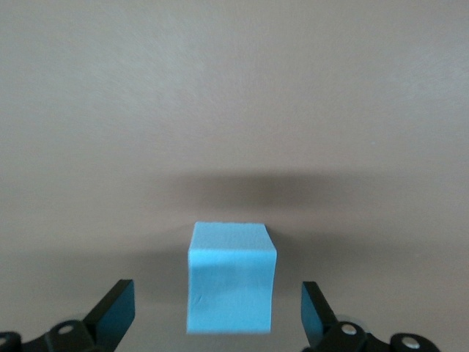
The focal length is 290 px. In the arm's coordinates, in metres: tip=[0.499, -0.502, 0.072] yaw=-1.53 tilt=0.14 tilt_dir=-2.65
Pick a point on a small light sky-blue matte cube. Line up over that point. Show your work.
Small light sky-blue matte cube: at (231, 256)
Spot straight below the gripper: (218, 266)
Error right in the image ≈ 0.009 m
Error up in the image ≈ 0.007 m
Image right, in the arm's axes = (cos(yaw), sin(yaw)) = (cos(-1.53), sin(-1.53)) = (0.041, -0.999)
Image up, in the arm's axes = (-sin(yaw), cos(yaw)) = (0.999, 0.041)
Move = error right · image right + error up · image up = 0.009 · (0.041, -0.999) + 0.007 · (0.999, 0.041) = (0.007, -0.009) m
Goal = tip + move = (0.499, -0.502) + (0.007, -0.009) = (0.506, -0.511) m
Length of the move = √(0.007² + (-0.009)²) = 0.011 m
Already lined up (within 0.02 m)? 0.011 < 0.02, so yes
